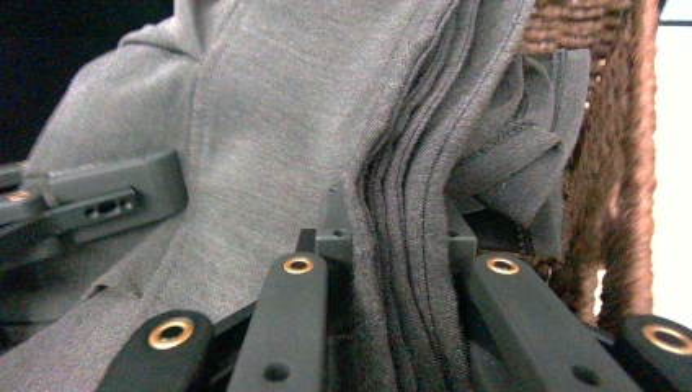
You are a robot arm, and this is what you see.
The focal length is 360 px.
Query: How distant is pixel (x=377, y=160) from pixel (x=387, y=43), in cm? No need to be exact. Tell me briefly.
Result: The Euclidean distance from pixel (x=387, y=43) to pixel (x=377, y=160) measures 5 centimeters.
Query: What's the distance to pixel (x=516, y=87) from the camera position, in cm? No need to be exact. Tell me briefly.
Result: The distance between the lens and pixel (x=516, y=87) is 10 centimeters.
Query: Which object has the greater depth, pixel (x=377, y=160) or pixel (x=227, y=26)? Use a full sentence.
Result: Given pixel (x=377, y=160) and pixel (x=227, y=26), the farther one from the lens is pixel (x=227, y=26).
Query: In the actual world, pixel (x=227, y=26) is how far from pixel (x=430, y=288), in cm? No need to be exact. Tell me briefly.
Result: Pixel (x=227, y=26) and pixel (x=430, y=288) are 13 centimeters apart.
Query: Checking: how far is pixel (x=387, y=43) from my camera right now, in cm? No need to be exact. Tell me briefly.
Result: The distance from the camera to pixel (x=387, y=43) is 11 centimeters.
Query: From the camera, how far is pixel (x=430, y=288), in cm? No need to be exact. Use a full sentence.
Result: The distance between the camera and pixel (x=430, y=288) comes out to 8 centimeters.
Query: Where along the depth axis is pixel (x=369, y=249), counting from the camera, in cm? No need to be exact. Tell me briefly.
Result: Judging by eye, pixel (x=369, y=249) is 8 centimeters from the camera.
